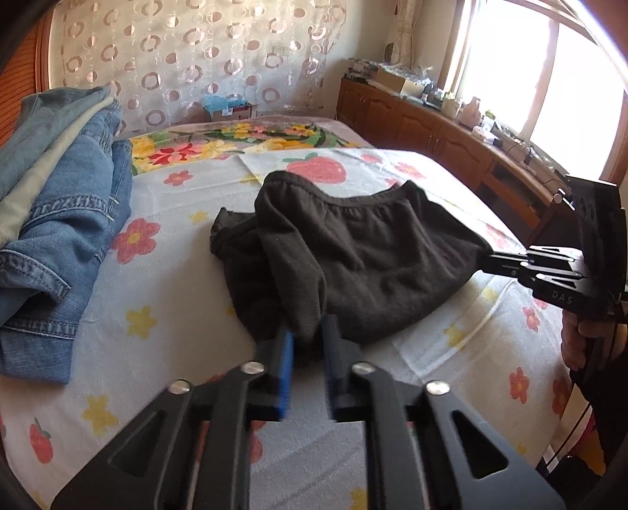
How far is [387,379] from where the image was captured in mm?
69

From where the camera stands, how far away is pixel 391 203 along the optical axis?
0.203m

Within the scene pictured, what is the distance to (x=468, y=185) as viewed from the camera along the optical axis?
3.531ft

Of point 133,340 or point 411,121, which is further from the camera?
point 411,121

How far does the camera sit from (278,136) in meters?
1.002

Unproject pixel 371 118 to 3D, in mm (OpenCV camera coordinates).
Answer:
(480, -1119, 1555)

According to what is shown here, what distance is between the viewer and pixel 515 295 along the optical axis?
194 mm

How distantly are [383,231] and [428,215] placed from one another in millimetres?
65

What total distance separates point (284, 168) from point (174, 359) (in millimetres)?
232

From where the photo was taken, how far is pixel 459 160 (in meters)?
1.073

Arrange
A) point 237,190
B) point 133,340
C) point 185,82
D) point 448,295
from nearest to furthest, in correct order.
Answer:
point 133,340
point 448,295
point 237,190
point 185,82

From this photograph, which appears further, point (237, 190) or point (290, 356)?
point (237, 190)

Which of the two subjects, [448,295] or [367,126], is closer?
[448,295]

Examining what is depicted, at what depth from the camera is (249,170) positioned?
0.849ft

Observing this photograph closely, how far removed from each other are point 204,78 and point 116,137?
0.806 m

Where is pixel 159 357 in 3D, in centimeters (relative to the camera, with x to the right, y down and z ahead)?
(-8.8, 5.4, 11.7)

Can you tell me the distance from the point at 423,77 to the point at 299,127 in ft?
3.773

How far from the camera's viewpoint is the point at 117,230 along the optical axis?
0.535 feet

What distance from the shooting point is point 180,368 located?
11.6 cm

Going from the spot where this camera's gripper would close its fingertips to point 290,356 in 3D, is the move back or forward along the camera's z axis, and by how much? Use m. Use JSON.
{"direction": "back", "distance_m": 0.040}

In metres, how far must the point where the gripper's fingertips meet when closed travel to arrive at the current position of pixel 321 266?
0.040

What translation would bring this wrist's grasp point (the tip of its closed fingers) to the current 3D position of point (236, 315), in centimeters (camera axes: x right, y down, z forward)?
(-4.4, -0.4, 1.5)

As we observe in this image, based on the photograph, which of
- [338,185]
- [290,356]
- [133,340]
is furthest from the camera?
[338,185]

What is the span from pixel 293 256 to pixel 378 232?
0.084 metres

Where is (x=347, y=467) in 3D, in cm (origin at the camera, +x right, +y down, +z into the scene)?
(2.1, 10.6, 9.4)

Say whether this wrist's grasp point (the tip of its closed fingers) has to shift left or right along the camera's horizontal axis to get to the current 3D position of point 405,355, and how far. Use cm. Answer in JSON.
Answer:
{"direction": "right", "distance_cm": 6.4}

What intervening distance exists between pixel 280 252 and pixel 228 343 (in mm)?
61
